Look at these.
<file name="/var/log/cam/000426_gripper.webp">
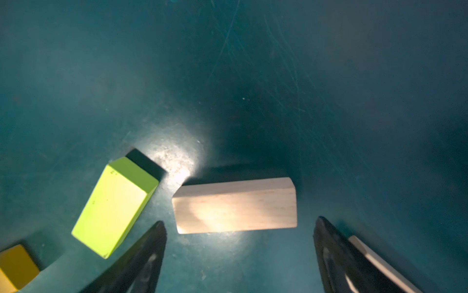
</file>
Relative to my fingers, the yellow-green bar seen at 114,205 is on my left.
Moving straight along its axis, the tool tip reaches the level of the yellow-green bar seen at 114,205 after 0.6 in.
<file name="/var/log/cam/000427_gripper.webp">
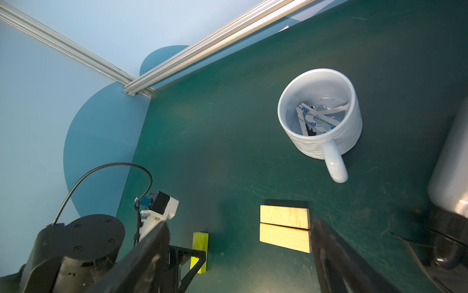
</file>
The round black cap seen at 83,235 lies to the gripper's left.
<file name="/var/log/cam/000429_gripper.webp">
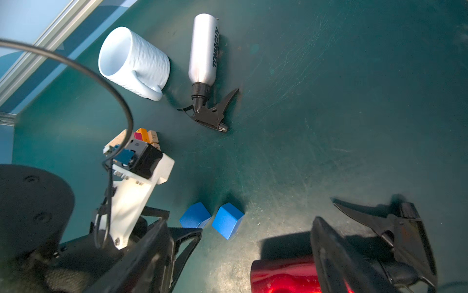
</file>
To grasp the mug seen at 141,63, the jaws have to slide left.
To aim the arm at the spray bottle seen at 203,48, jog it 1.9 in left and 3.3 in up.
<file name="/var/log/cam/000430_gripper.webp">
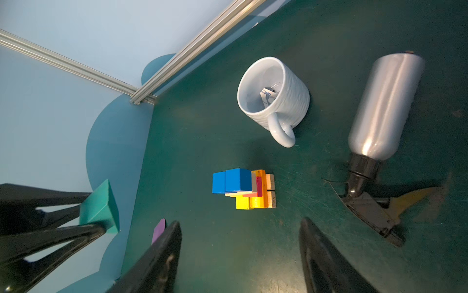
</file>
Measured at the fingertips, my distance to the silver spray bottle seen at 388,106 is 8.0 in.
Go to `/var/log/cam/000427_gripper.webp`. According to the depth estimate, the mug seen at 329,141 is 7.5 in from the camera.
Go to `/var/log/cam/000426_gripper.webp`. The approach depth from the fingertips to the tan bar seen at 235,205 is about 0.4 in.
